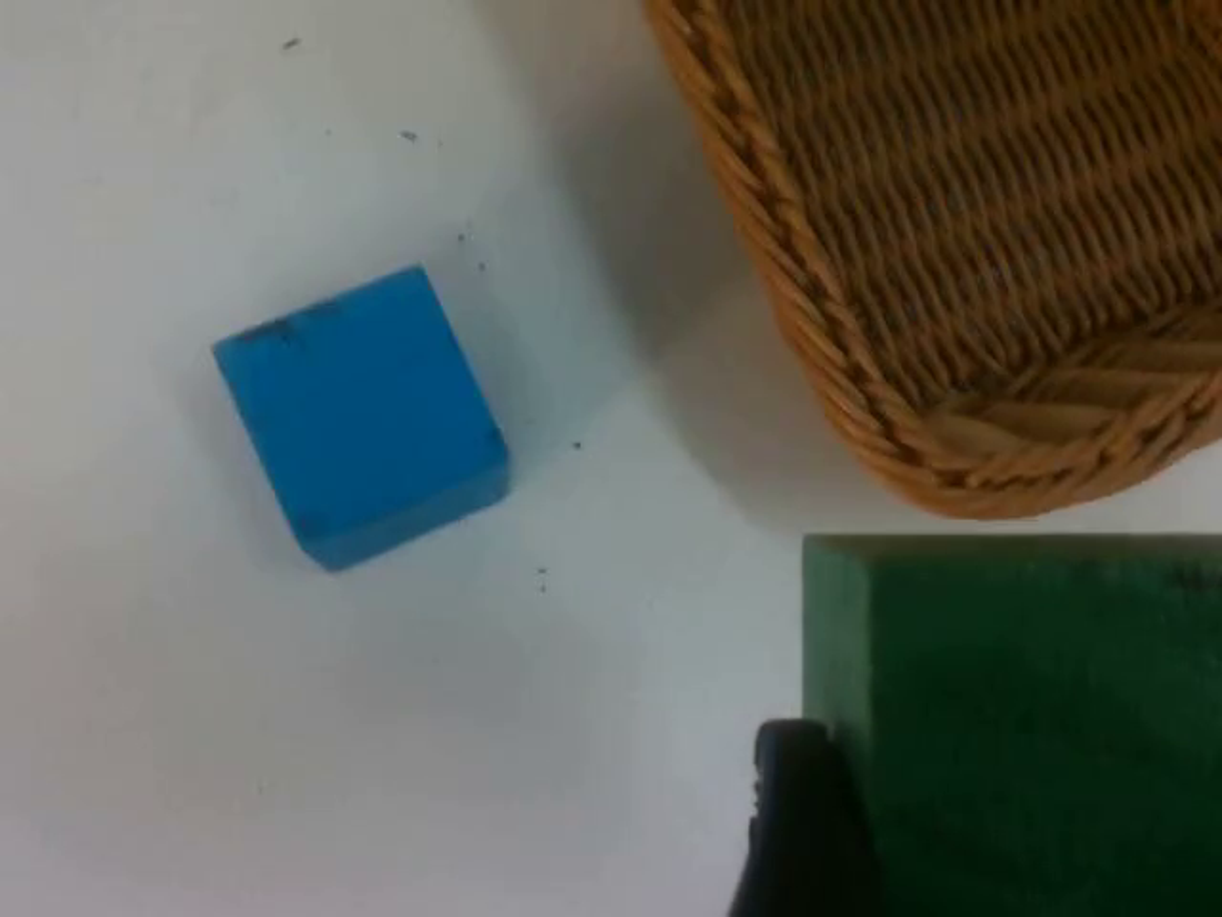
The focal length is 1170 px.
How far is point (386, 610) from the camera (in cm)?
29.9
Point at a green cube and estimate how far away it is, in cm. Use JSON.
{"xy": [1014, 709], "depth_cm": 9.5}
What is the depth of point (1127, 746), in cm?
9.4
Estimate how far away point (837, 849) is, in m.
0.089
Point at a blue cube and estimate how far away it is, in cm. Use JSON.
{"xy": [361, 417], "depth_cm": 25.7}
